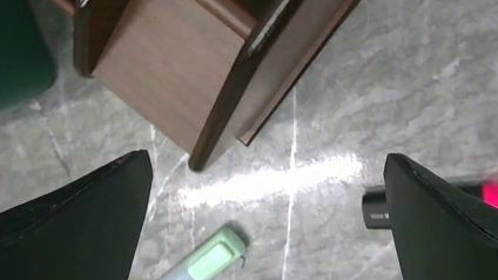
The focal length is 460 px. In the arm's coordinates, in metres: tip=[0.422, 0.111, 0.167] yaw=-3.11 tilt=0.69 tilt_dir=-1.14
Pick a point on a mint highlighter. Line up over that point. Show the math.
Mint highlighter: pixel (223, 247)
Spot straight below the gripper: (348, 79)
Gap right in the picture ≈ -0.083 m
Gap up in the picture ≈ -0.123 m
Picture right, in the arm's axes = (cos(yaw), sin(yaw)) = (cos(-3.11), sin(-3.11)) = (-1.000, -0.032)
Picture up, in the arm's axes = (-sin(yaw), cos(yaw)) = (0.032, -1.000)
Move = gap right × picture right + gap up × picture up = -0.083 × (-1.000, -0.032) + (-0.123) × (0.032, -1.000) = (0.079, 0.126) m
Goal = tip + move = (0.422, 0.111) + (0.079, 0.126) = (0.501, 0.237) m
Length of the move = √(0.079² + 0.126²) = 0.149 m
Lined up before moving (within 0.02 m)? 0.149 ≥ 0.02, so no
